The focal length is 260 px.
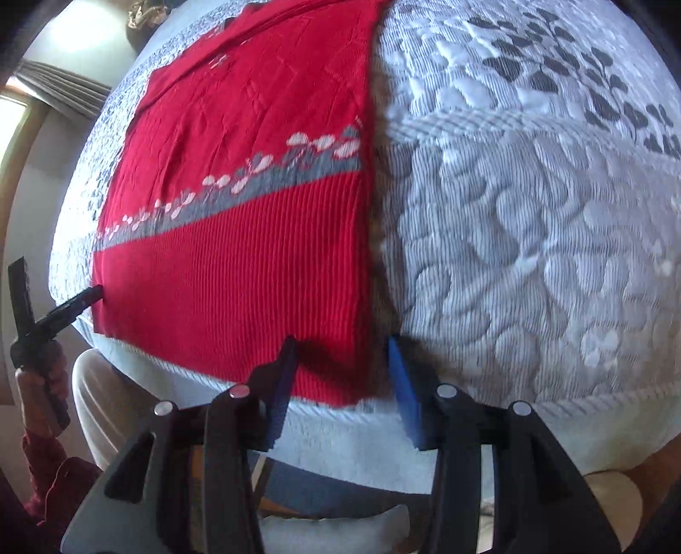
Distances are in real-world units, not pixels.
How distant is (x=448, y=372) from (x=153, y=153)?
34.7 centimetres

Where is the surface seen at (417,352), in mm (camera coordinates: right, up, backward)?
(35, -33, -114)

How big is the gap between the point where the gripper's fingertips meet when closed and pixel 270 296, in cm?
4.7

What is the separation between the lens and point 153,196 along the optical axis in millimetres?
197

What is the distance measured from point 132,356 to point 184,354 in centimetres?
13.6

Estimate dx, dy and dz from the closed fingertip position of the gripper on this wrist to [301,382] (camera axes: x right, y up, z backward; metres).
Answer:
(-0.022, -0.016, 0.002)

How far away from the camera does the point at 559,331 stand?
9.1cm

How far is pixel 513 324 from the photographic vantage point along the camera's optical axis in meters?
0.10

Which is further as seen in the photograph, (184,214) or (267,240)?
(184,214)

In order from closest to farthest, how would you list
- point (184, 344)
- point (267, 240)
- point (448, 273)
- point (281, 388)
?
point (281, 388) < point (448, 273) < point (267, 240) < point (184, 344)

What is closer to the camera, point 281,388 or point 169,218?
point 281,388

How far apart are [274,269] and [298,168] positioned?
0.06 m

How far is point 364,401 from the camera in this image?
0.12 m

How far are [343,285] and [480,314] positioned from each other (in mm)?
64

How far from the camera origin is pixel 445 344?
11.0cm

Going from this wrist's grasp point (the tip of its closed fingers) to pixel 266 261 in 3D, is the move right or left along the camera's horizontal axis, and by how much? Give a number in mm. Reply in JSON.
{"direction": "left", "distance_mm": 41}

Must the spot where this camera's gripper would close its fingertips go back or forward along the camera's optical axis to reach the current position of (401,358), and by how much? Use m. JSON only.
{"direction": "back", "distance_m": 0.031}

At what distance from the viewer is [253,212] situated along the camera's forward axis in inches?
5.65

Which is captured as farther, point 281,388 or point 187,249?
point 187,249

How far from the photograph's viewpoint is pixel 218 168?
0.16 meters

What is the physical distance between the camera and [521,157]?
0.10m

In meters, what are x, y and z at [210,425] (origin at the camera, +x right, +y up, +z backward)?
(-0.038, -0.041, -0.060)

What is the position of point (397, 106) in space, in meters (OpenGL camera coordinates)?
(0.031, 0.097, -0.121)

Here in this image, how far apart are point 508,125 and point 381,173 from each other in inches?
3.07

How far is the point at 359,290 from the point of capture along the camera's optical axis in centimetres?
11.7

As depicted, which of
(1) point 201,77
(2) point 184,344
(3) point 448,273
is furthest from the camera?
(1) point 201,77

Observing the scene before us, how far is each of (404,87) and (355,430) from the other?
19.8 cm
